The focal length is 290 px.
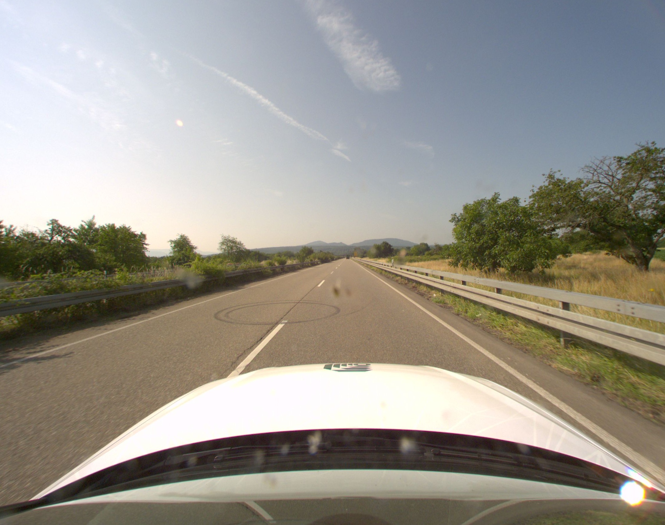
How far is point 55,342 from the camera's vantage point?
19.1ft

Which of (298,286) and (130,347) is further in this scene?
(298,286)

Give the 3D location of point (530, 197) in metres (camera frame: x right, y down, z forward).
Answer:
(17.16, -5.53, 23.93)

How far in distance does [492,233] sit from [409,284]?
10.9 metres

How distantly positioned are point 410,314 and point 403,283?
9.06m

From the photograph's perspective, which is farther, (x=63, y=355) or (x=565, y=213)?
(x=565, y=213)

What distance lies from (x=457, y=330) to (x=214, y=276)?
1265 cm

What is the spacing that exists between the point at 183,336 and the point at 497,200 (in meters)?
24.8

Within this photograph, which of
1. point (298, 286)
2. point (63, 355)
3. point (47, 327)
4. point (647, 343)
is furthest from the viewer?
point (298, 286)

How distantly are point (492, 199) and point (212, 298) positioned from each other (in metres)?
22.1

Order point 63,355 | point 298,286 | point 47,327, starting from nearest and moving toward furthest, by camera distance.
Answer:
point 63,355, point 47,327, point 298,286

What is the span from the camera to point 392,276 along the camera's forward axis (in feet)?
67.5

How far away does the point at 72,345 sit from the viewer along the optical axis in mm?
5573

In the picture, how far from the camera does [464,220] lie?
2219 cm

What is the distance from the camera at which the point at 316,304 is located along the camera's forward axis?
30.4 ft

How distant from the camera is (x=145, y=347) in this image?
5187 millimetres

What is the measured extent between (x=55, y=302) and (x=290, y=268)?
28.4m

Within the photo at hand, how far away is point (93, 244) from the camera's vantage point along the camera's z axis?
145ft

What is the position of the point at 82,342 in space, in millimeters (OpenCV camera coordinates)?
(-4717, 1500, 5676)

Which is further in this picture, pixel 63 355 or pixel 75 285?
pixel 75 285

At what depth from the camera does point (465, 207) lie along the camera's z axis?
2337cm

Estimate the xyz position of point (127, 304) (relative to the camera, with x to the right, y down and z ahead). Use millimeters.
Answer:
(-6526, 1316, 9469)

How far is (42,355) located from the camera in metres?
5.05
